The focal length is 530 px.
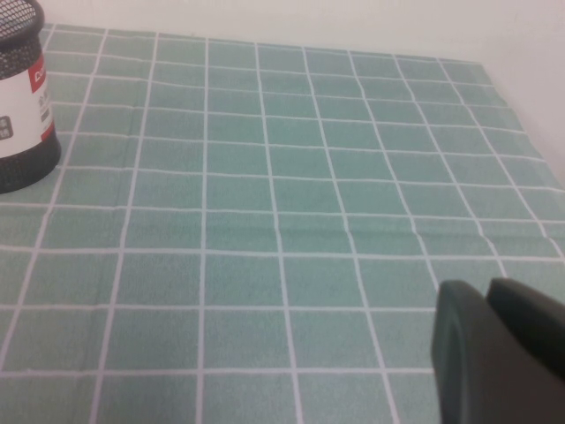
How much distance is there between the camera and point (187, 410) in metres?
0.29

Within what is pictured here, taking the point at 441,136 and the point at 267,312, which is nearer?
the point at 267,312

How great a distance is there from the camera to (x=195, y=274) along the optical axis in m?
0.36

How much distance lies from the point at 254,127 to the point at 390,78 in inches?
8.69

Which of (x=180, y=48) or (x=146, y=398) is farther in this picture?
(x=180, y=48)

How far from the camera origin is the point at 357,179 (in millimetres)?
474

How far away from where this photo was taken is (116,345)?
31.4 cm

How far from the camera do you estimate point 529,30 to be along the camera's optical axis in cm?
65.9

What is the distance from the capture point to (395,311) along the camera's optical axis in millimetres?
366

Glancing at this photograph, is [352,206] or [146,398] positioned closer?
[146,398]

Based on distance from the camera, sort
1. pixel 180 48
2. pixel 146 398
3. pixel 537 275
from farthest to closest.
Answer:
1. pixel 180 48
2. pixel 537 275
3. pixel 146 398

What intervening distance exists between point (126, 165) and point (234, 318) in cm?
17.5

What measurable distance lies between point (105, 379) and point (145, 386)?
0.88 inches

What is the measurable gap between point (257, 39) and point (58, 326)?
0.45m

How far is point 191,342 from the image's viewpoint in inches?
12.71

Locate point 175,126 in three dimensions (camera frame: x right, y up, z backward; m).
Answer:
(-0.092, 0.084, -0.492)

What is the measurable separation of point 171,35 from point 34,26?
0.967 ft

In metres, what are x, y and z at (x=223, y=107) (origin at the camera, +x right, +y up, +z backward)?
(-0.051, 0.110, -0.527)

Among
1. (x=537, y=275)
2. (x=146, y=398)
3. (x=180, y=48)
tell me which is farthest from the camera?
(x=180, y=48)

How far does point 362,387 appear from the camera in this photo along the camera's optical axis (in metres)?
0.32

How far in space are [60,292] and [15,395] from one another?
0.07m

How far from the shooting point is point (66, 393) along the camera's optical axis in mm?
289

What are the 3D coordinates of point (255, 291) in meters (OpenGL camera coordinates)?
(-0.013, -0.050, -0.359)
